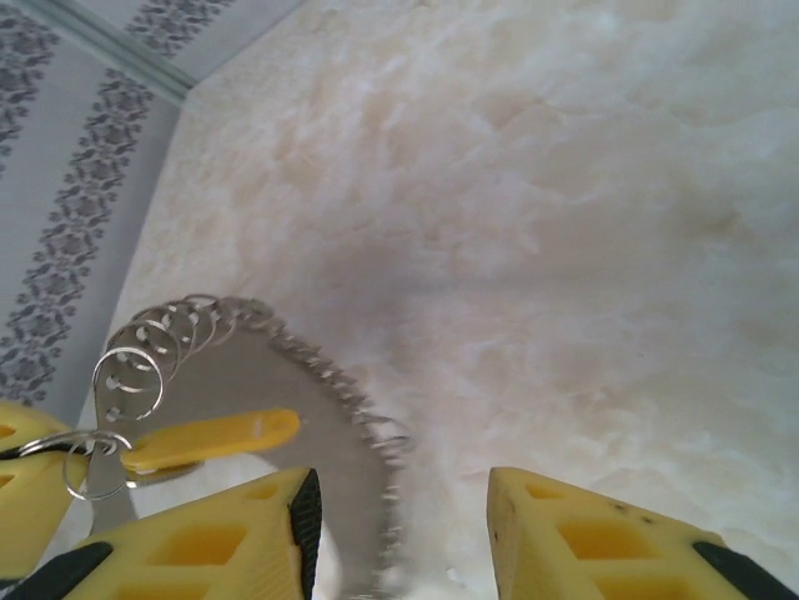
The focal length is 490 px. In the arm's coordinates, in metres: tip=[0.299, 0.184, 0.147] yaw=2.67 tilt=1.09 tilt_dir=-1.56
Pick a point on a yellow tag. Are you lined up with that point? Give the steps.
Yellow tag: pixel (262, 430)
Spot straight below the gripper: (642, 514)
Gap right in the image: about -0.063 m
Gap up in the image: about 0.022 m
Image right, in the arm's axes = (cos(yaw), sin(yaw)) = (cos(2.67), sin(2.67)) = (-0.891, 0.454)
Image up, in the arm's axes = (-sin(yaw), cos(yaw)) = (-0.454, -0.891)
Move = gap right * image right + gap up * image up = -0.063 * (-0.891, 0.454) + 0.022 * (-0.454, -0.891) = (0.046, -0.048) m
New position = tip + move = (0.299, 0.184) + (0.046, -0.048) = (0.345, 0.136) m
Distance to move = sqrt(0.046^2 + (-0.048)^2) = 0.066 m
Lined up (within 0.02 m)? 0.066 >= 0.02, so no
